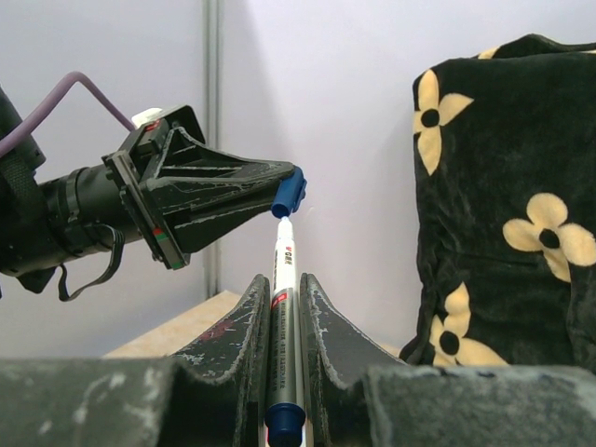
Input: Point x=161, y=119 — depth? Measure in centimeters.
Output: It's about 30.0 centimeters away.
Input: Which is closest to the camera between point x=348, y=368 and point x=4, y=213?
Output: Point x=348, y=368, it seems.
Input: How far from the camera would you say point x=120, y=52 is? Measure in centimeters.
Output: Depth: 71.7 centimeters.
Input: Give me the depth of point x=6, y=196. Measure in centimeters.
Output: Roughly 24.3 centimeters from the viewpoint.
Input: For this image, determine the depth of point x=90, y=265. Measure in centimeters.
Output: That's 74.8 centimeters.
